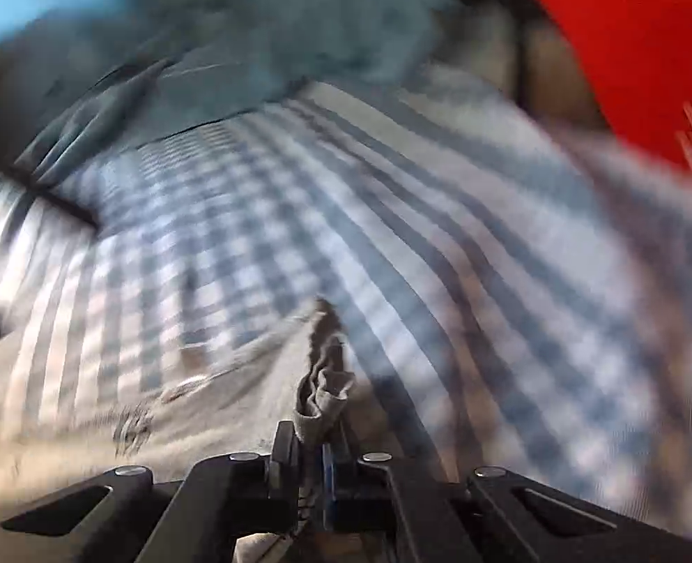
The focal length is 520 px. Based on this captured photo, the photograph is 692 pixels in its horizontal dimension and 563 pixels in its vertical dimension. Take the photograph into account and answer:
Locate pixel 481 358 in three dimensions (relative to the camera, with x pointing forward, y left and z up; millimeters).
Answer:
(238, -64, -36)

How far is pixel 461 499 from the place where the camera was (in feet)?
0.27

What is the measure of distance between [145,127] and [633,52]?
0.70m

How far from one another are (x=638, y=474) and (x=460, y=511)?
125mm

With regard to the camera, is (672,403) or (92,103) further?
(92,103)

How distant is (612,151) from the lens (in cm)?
33.2

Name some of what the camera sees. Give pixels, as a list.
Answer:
- pants (325, 388)

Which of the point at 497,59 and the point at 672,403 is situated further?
the point at 497,59

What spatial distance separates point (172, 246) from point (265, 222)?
0.08 metres

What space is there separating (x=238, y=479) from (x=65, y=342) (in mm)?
294

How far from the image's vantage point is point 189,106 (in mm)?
775

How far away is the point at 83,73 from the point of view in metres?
1.01

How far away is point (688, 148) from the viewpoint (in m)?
0.27

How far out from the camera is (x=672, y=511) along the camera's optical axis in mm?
151

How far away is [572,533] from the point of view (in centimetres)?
7.0

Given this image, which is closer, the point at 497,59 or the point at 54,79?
the point at 497,59

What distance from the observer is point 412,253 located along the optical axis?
0.976 ft

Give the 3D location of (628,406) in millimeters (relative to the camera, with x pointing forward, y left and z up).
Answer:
(186, -116, -49)
